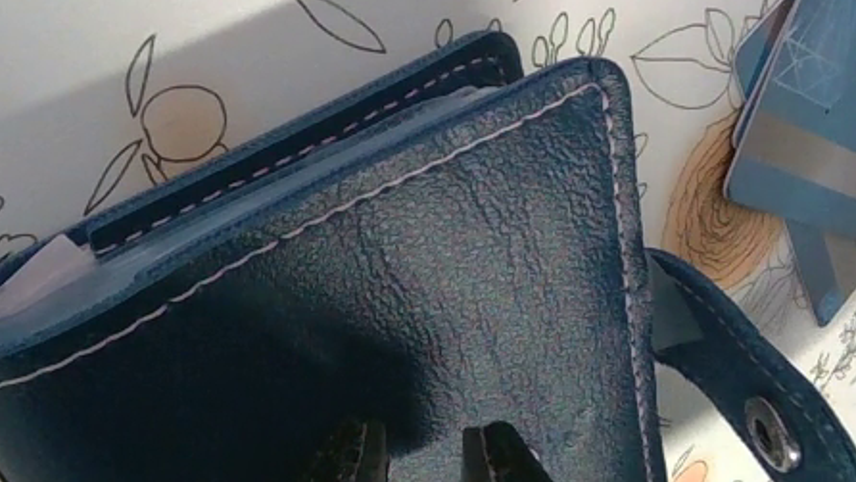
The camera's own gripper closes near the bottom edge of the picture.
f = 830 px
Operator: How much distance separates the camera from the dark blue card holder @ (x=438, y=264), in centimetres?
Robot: 9 centimeters
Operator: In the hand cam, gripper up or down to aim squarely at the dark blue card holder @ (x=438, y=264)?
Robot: up
